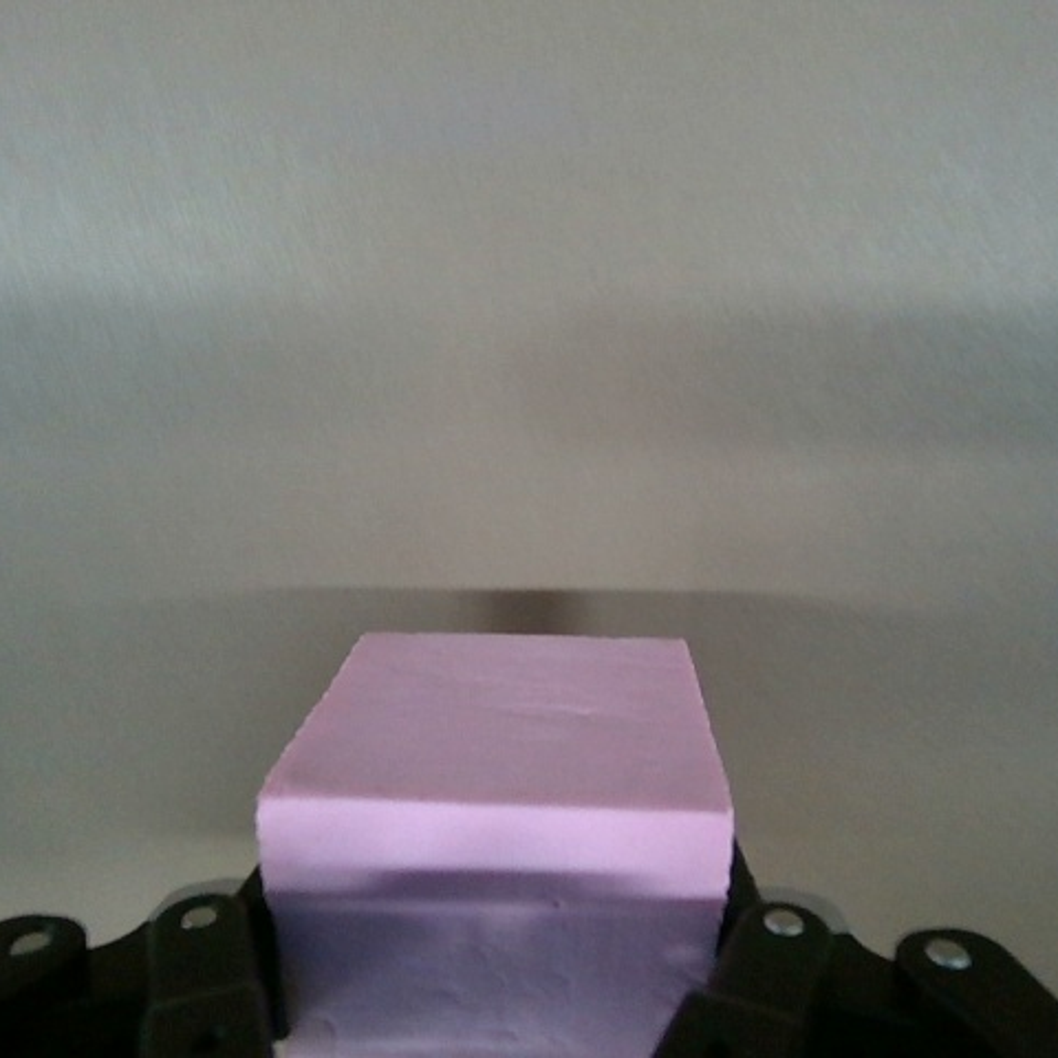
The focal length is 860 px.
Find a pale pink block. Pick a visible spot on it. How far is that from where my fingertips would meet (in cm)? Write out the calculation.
Where the fingertips would meet: pixel (515, 861), depth ~ 16.4 cm
Pale pink block: pixel (497, 816), depth ~ 11.1 cm
Forward = object depth - fingertip depth = 11.1 - 16.4 = -5.3 cm
Right of the fingertips ~ 0.1 cm
Down from the fingertips ~ -2.6 cm
Straight-line distance = sqrt(forward**2 + right**2 + down**2) = sqrt((-5.3)**2 + 0.1**2 + (-2.6)**2) = 5.9 cm
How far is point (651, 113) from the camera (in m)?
0.174
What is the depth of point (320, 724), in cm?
12.7
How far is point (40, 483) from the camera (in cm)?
19.3
